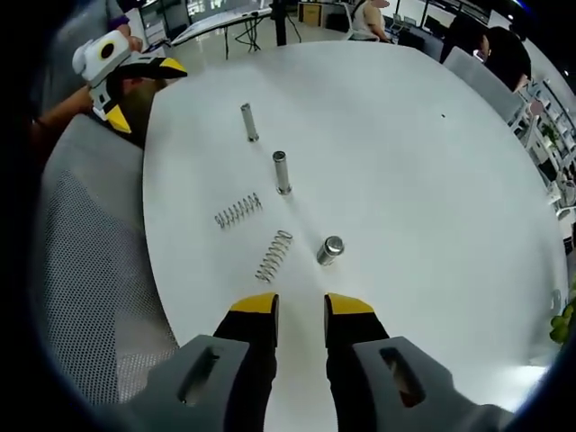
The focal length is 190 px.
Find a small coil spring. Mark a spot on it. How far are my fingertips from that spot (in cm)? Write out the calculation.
Where the fingertips would meet: pixel (301, 299), depth ≈ 12.5 cm
Small coil spring: pixel (279, 247), depth ≈ 18.5 cm
Ahead = object depth − fingertip depth = 18.5 − 12.5 = 6.0 cm
Right of the fingertips ≈ -2.0 cm
Down from the fingertips ≈ -2.7 cm
Total distance = √(ahead² + right² + down²) = √(6.0² + (-2.0)² + (-2.7)²) = 6.9 cm
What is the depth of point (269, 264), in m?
0.179
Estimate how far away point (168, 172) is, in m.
0.232
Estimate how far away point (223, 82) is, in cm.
33.7
